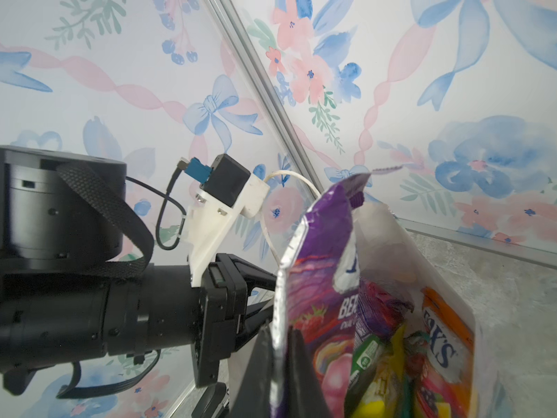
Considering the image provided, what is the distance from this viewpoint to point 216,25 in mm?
493

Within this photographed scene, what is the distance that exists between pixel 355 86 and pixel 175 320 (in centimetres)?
42.8

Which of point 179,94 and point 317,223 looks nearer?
point 317,223

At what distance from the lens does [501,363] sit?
0.984ft

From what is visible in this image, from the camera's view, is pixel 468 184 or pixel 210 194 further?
pixel 468 184

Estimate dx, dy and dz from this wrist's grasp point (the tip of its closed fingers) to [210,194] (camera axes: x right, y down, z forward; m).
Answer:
(-0.051, -0.061, 0.080)

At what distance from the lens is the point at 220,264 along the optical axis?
19.2 centimetres

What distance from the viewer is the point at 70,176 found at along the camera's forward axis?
0.123 metres

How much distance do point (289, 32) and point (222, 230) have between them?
1.369ft

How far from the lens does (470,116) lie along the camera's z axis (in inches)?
12.77

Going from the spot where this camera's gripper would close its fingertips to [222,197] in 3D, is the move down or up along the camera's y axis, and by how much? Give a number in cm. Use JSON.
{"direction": "up", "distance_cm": 5.9}

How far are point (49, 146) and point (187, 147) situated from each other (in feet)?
0.682

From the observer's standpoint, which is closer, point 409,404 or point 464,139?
point 409,404

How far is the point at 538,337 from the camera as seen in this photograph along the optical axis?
0.299 metres

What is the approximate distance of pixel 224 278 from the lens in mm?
170

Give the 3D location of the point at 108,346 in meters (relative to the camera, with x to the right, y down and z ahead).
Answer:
(-0.107, 0.081, 0.150)

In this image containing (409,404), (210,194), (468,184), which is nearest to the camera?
(210,194)

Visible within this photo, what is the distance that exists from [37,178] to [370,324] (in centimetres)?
30.4

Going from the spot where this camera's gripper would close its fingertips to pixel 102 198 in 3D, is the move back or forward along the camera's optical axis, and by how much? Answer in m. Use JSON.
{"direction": "forward", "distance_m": 0.036}

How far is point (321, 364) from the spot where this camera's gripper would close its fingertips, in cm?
2.5

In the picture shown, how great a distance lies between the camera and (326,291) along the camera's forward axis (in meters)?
0.097

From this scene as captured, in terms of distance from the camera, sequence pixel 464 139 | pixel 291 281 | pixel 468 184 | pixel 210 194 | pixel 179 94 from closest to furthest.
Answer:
pixel 291 281, pixel 210 194, pixel 464 139, pixel 468 184, pixel 179 94

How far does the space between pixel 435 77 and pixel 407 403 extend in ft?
1.226

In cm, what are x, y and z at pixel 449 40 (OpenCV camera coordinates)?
(21.4, -19.6, 28.9)

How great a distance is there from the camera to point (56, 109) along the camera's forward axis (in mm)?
364

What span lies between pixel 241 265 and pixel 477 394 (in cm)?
16.7

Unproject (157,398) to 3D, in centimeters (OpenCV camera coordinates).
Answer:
(-27.9, 41.3, 54.6)
